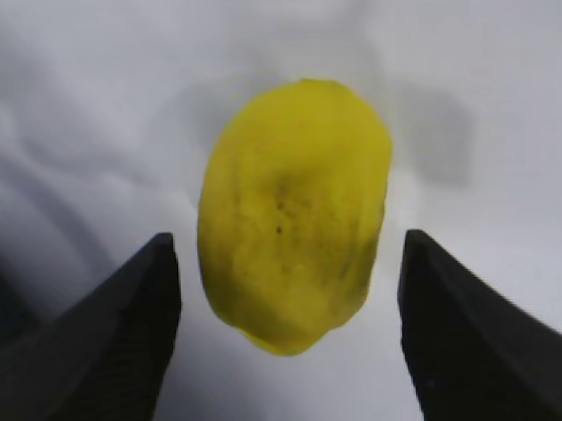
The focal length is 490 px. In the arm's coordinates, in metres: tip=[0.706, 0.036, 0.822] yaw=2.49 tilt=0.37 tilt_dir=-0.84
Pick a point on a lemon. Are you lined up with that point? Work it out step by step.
Lemon: at (293, 212)
Where the gripper would land: (285, 265)
Offset right in the picture ≈ 0.006 m
Offset up in the picture ≈ 0.021 m
Picture right, in the arm's axes = (cos(yaw), sin(yaw)) = (cos(2.49), sin(2.49)) = (-0.795, 0.606)
Picture up, in the arm's axes = (-sin(yaw), cos(yaw)) = (-0.606, -0.795)
Move = offset right · picture right + offset up · picture up = 0.006 · (-0.795, 0.606) + 0.021 · (-0.606, -0.795) = (-0.017, -0.013) m
Target = tip + move = (0.706, 0.036) + (-0.017, -0.013) = (0.689, 0.023) m
Length of the move = √((-0.017)² + (-0.013)²) = 0.021 m
Lined up (within 0.02 m)? 0.021 ≥ 0.02, so no
